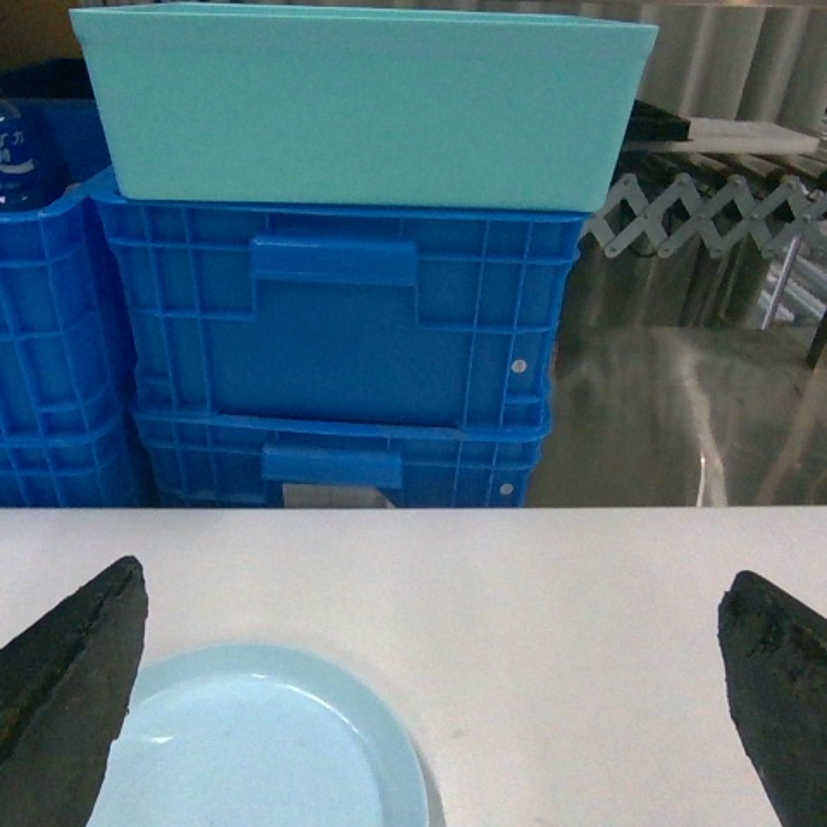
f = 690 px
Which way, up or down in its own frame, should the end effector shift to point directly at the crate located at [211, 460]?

You'd move down.

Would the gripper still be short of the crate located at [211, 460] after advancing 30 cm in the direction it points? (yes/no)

yes

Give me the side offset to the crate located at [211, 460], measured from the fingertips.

Probably 13.7 cm to the left.

